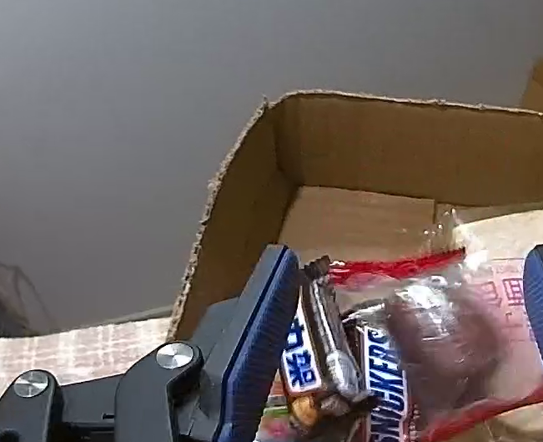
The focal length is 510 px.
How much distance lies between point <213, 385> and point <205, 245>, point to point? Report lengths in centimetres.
11.4 centimetres.
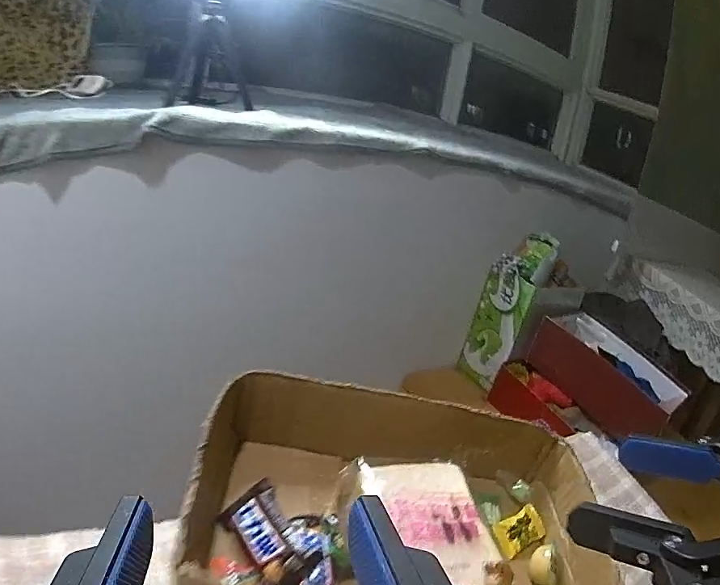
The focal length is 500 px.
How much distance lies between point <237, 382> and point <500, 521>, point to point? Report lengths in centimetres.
21.0 centimetres.
